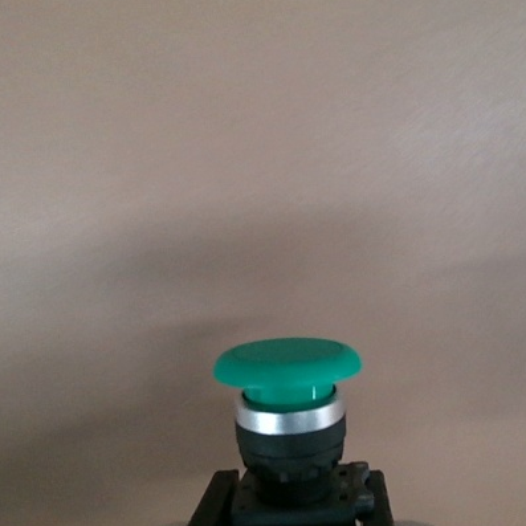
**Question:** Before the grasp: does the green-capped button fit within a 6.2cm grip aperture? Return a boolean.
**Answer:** true

